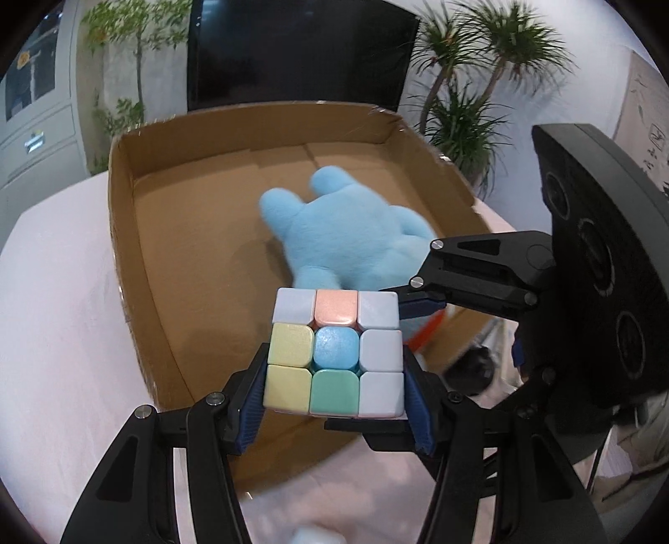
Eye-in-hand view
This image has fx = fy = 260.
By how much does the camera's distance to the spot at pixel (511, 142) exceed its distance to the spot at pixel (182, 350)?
The spot at pixel (511, 142) is 1048 mm farther back.
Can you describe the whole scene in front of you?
My black gripper is holding a pastel puzzle cube above a table with a pale cover. An open cardboard box with a light blue plush toy inside sits on the table. Behind it are a dark screen, some green plants and a pale cabinet.
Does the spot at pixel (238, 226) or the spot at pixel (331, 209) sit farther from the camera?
The spot at pixel (238, 226) is the farther one.
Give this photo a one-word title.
Grasp
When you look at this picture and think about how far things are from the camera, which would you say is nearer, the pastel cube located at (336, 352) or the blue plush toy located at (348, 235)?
The pastel cube, by the look of it.
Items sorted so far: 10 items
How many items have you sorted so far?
10 items
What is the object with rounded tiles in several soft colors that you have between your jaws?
It is a pastel puzzle cube, like a Rubik's Cube.
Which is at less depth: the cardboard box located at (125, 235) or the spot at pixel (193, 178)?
The cardboard box located at (125, 235), I think.
